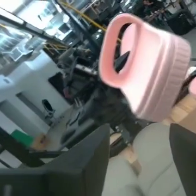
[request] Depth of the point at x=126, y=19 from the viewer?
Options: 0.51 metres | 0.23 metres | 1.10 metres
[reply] 0.23 metres
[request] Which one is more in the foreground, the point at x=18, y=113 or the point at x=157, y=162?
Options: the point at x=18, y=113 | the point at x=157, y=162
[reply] the point at x=157, y=162
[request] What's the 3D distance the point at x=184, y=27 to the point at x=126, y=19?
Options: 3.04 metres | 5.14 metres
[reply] 5.14 metres
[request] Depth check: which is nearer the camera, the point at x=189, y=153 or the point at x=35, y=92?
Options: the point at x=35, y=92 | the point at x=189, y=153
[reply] the point at x=189, y=153
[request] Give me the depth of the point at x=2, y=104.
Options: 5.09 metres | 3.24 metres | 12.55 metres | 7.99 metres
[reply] 5.09 metres
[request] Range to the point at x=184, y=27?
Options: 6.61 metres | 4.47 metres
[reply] 4.47 metres
